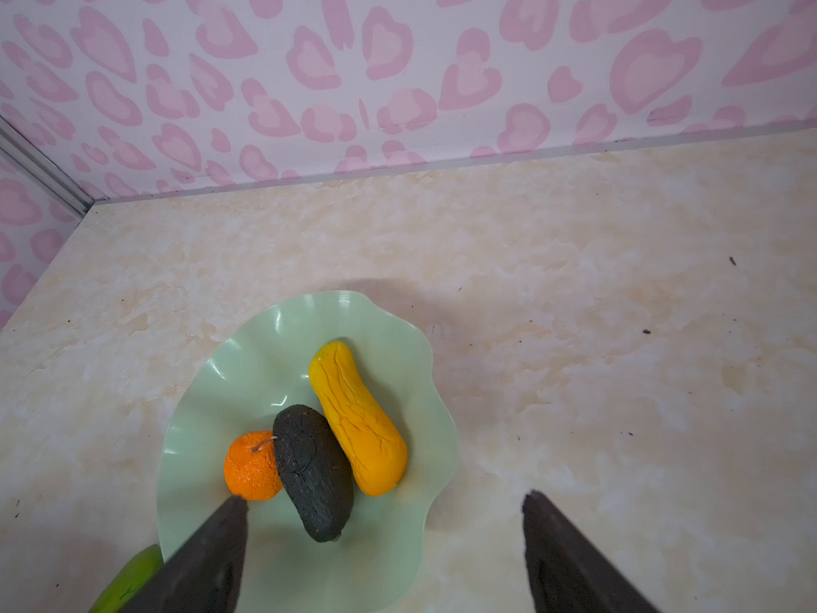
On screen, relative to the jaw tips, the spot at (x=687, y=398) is higher.
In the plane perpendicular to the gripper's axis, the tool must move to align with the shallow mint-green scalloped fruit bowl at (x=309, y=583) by 4.4 cm left and 15.6 cm down.
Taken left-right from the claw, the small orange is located 9.8 cm left.
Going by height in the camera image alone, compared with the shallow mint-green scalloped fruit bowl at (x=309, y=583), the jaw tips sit higher.
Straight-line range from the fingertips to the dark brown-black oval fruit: 16.9 cm.
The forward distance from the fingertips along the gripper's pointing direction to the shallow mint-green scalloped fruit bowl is 6.5 cm.
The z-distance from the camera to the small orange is 26.8 cm.
